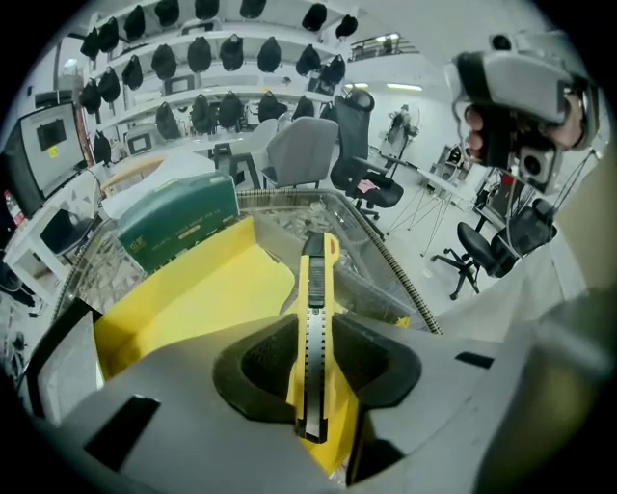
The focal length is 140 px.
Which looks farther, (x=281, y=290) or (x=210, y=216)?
(x=210, y=216)

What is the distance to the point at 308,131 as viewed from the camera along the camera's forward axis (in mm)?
636

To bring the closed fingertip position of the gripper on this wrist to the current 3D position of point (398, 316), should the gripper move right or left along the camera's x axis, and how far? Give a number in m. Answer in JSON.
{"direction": "right", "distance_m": 0.070}

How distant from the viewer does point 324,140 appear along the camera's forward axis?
2.395ft

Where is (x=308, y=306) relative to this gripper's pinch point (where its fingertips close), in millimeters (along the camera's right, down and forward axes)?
(-10, -9, -10)

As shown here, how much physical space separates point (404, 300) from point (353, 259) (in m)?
0.098

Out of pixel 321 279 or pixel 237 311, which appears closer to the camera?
pixel 321 279

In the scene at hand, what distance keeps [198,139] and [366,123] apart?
1324mm

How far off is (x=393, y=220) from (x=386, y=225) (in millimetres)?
197

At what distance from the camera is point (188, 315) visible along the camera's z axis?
0.377 feet

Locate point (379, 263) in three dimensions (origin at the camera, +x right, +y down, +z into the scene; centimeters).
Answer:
(10.8, 3.0, 21.8)

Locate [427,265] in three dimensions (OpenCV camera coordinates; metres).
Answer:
(1.140, 0.204, 1.201)

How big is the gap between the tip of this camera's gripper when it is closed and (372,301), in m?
0.049

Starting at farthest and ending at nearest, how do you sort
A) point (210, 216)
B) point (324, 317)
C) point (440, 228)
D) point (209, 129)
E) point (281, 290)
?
point (440, 228)
point (209, 129)
point (210, 216)
point (281, 290)
point (324, 317)

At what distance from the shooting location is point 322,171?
3.090ft

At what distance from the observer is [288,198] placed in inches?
12.18

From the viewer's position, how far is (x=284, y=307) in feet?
0.467

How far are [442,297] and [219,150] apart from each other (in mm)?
2166

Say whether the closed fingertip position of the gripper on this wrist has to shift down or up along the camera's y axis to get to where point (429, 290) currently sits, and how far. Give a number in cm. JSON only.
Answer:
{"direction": "down", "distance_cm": 34.1}

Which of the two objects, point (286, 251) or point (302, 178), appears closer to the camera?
point (286, 251)

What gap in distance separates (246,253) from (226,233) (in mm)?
42

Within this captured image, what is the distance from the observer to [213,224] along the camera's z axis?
189mm

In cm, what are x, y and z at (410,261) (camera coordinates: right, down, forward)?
(92.2, 15.8, 120.4)

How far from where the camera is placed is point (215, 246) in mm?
137

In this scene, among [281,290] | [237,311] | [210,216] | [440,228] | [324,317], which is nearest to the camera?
[324,317]

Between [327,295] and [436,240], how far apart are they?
2.082m

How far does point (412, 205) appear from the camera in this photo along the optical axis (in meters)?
1.942
